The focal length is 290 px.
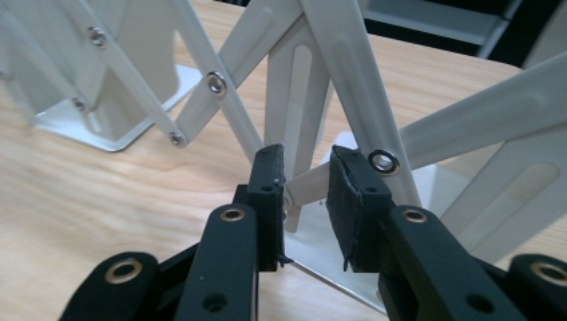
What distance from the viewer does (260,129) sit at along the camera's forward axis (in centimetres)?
24.9

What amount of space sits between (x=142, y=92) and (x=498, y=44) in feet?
6.199

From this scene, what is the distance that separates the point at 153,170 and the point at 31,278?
8.8 cm

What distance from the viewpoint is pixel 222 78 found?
12.7 cm

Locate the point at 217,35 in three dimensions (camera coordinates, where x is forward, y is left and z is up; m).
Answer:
(0.374, 0.085, 0.161)

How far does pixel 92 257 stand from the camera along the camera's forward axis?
16.0 cm

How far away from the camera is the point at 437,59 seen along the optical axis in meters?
0.388

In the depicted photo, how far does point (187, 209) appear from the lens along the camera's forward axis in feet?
0.617

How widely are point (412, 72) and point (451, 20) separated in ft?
4.899

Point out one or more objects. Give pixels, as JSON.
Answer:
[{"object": "rack bar", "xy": [348, 74]}]

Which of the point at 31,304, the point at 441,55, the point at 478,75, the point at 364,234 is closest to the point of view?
the point at 364,234

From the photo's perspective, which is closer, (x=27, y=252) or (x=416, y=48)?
(x=27, y=252)

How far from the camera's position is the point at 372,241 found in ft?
0.255

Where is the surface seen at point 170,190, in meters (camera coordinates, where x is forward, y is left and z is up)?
(0.197, 0.076, -0.021)

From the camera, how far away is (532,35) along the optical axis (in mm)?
1547

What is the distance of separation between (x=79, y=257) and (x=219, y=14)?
37.8cm

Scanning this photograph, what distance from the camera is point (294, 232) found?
0.182 meters

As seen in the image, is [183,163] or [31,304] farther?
[183,163]
